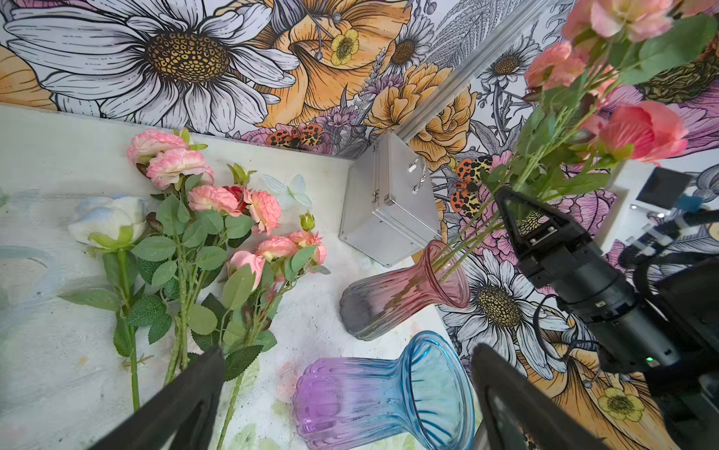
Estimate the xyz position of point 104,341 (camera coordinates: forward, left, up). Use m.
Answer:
(0.270, 0.265, -0.124)

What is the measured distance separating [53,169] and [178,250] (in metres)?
0.177

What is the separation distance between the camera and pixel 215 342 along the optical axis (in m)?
0.324

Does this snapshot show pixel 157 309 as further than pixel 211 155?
No

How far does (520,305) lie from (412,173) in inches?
15.64

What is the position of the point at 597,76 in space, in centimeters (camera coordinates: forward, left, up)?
(29.7, -29.0, 15.6)

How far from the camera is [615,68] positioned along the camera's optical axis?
0.917 ft

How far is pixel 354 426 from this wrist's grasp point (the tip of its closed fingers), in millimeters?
250

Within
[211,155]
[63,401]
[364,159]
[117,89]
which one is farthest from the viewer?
[364,159]

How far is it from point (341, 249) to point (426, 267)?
250 millimetres

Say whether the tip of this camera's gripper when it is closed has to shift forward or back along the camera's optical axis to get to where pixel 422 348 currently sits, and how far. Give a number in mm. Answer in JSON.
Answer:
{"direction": "forward", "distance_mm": 184}

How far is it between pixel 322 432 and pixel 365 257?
0.343 meters

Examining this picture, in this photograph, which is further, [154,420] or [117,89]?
[117,89]

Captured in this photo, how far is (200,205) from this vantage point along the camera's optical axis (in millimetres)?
343

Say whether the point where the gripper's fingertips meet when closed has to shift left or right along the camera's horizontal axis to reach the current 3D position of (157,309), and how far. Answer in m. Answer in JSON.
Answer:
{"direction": "left", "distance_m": 0.222}

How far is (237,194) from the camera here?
394 millimetres

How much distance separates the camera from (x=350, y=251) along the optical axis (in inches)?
22.85

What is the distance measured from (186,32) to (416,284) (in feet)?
1.514

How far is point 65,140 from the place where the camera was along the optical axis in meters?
0.327

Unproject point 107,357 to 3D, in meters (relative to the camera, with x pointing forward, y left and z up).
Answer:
(0.265, 0.257, -0.138)

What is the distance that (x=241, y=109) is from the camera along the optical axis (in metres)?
0.485

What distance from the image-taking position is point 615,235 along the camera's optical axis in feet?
0.833

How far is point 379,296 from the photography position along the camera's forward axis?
43.1 centimetres

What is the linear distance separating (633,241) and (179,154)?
0.541m

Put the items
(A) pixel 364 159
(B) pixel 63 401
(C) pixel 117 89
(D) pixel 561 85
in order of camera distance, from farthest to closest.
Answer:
(A) pixel 364 159
(C) pixel 117 89
(D) pixel 561 85
(B) pixel 63 401

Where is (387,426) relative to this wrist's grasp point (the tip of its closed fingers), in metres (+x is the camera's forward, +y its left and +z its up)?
(0.164, -0.036, -0.151)

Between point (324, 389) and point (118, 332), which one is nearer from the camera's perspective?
point (118, 332)
